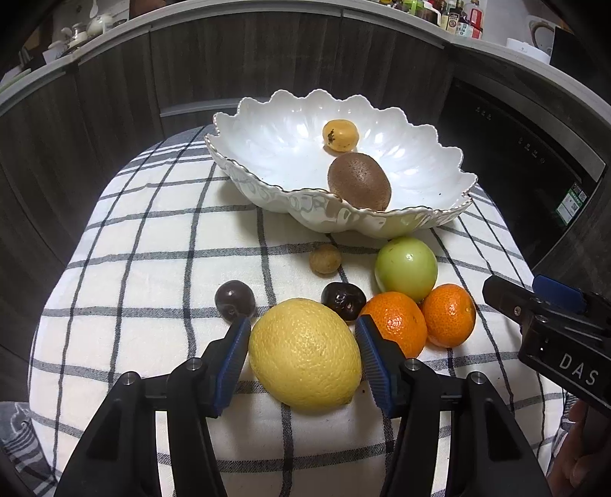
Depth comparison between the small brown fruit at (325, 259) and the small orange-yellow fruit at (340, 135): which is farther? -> the small orange-yellow fruit
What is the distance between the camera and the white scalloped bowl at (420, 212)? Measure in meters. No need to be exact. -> about 0.13 meters
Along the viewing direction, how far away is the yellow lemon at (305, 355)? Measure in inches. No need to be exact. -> about 4 inches
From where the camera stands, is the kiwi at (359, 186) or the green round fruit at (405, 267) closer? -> the green round fruit
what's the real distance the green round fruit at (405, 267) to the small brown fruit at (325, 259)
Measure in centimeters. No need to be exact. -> about 6 centimeters
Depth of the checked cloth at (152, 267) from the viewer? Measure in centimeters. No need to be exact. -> about 17 centimeters
